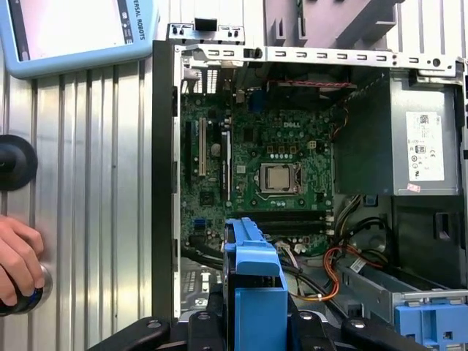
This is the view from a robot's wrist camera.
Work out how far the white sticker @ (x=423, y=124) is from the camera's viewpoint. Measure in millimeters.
323

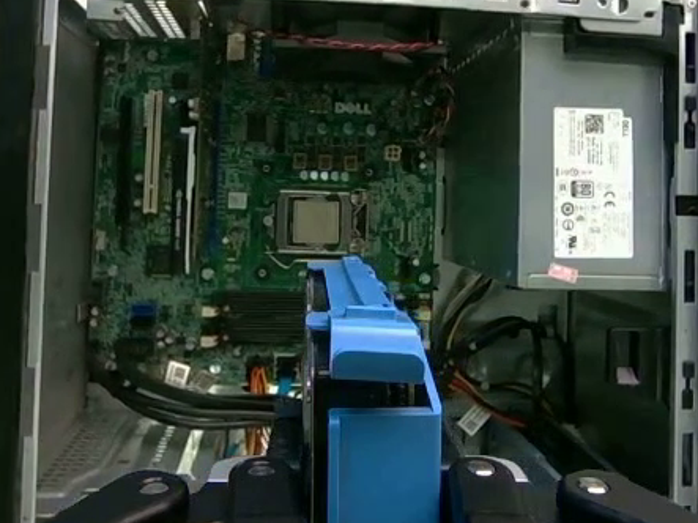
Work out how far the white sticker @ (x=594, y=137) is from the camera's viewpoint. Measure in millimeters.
323

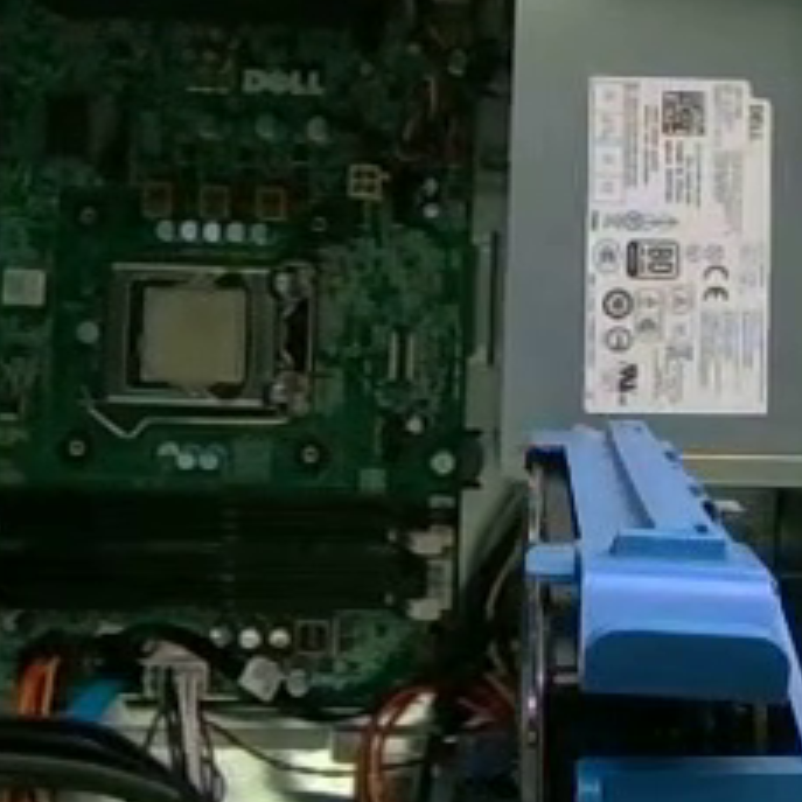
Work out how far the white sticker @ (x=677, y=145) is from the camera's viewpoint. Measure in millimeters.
321

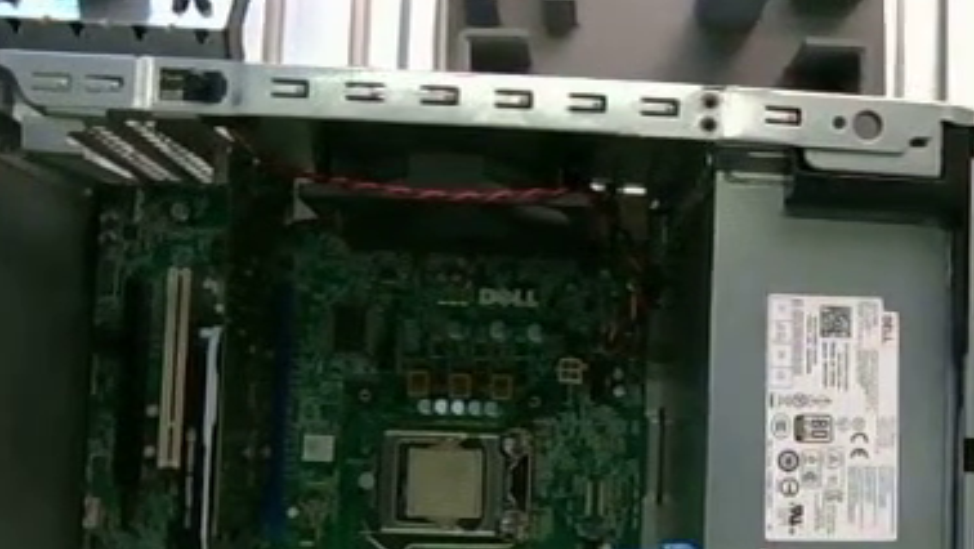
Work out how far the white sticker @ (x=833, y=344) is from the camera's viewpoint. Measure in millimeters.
323

